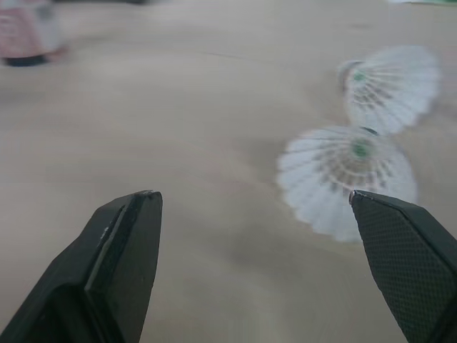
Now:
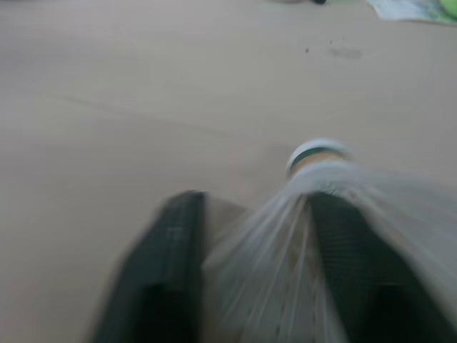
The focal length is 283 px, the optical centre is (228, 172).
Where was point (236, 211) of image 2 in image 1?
[314, 90]
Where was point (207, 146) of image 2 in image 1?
[292, 71]
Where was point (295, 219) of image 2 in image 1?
[340, 91]
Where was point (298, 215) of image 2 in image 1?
[341, 89]
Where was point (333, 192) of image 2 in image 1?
[357, 81]
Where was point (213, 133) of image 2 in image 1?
[294, 66]
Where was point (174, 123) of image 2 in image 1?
[272, 63]
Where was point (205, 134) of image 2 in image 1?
[290, 67]
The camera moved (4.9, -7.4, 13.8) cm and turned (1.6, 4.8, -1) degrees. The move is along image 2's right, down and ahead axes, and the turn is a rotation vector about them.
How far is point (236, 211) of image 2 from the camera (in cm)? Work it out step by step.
In image 1: (314, 90)
Lens distortion: small
With the camera's turn undone = (314, 90) rotated by (-1.6, -4.8, 1) degrees = (289, 101)
Disparity in y = 101 - 211 = -110 px
Pixels from centre = 101 - 172 = -71 px
Depth = (focal length × move down - pixels from centre × move ahead) / disparity = (283 × (-7.4) - (-71) × 13.8) / (-110) = (-2094.2 - (-979.8)) / (-110) = -1114.4 / (-110) = 10.1 cm
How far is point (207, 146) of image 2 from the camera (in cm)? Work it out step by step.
In image 1: (292, 71)
Lens distortion: small
With the camera's turn undone = (292, 71) rotated by (-1.6, -4.8, 1) degrees = (269, 82)
Disparity in y = 82 - 146 = -64 px
Pixels from centre = 82 - 172 = -90 px
Depth = (focal length × move down - pixels from centre × move ahead) / disparity = (283 × (-7.4) - (-90) × 13.8) / (-64) = (-2094.2 - (-1242)) / (-64) = -852.2 / (-64) = 13.3 cm
